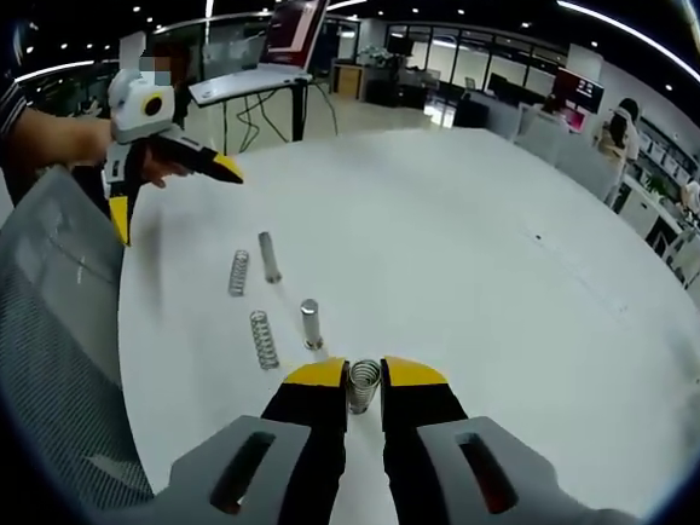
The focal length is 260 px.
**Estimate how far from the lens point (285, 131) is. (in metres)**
approximately 2.457 metres

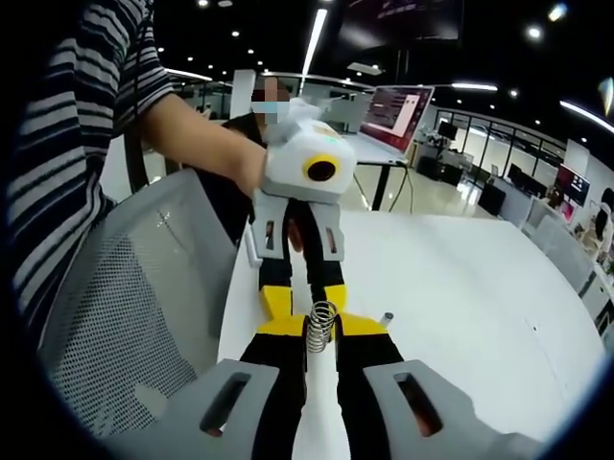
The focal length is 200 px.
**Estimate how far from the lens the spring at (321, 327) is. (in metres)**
approximately 0.117 metres

